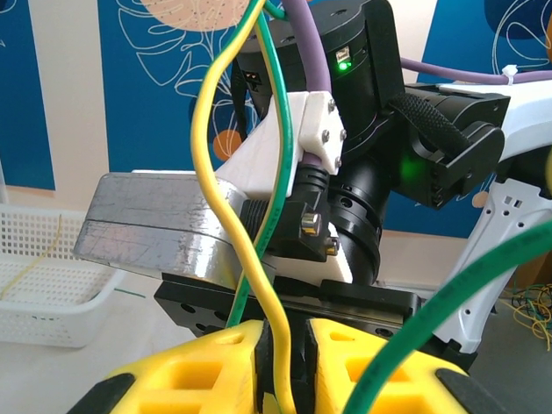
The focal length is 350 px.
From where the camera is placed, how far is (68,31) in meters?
0.567

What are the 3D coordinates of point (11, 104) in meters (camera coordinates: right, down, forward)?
(-0.474, -0.183, 0.615)

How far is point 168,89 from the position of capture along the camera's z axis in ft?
1.971

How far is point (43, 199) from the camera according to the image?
688 millimetres

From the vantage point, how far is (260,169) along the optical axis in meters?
0.080

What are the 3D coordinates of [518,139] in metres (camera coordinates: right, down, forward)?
(0.181, -0.051, 0.255)

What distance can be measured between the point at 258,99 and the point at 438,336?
361 millimetres

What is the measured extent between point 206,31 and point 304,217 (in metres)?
0.578

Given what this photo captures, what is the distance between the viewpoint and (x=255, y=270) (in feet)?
0.230

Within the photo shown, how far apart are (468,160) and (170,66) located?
0.537 meters

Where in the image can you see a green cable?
(283,174)

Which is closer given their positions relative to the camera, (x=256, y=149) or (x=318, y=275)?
(x=256, y=149)

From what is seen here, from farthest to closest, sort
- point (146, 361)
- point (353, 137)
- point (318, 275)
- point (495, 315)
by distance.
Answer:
point (495, 315), point (353, 137), point (318, 275), point (146, 361)

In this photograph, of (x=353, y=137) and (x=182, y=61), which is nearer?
(x=353, y=137)

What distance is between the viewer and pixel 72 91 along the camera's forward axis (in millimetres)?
604

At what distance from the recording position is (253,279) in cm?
7.1

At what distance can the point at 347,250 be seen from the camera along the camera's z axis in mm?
152

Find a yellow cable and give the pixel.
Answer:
(204, 146)

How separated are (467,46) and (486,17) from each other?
0.159 feet
